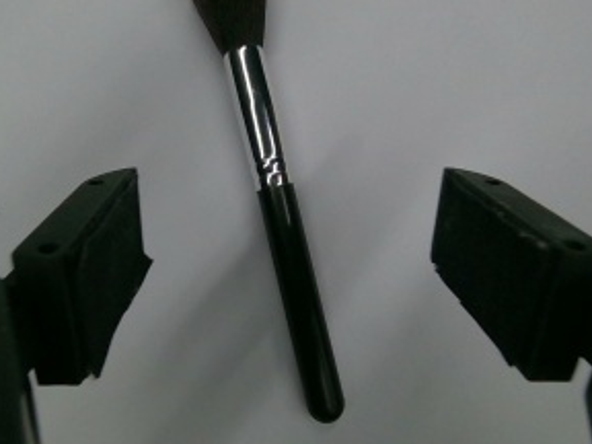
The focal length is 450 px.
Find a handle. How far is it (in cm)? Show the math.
Location: (311, 342)
Edge pixels: (274, 187), (329, 419)
Span in pixels = √((329 − 274)² + (419 − 187)²) = 238 px
Actual span ≈ 7.4 cm
Distance = focal length × actual span / span in pixels = 450 × 7.4 / 238 = 14.0 cm
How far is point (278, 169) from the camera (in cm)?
14.2
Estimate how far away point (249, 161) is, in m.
0.146
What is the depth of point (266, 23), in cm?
15.6
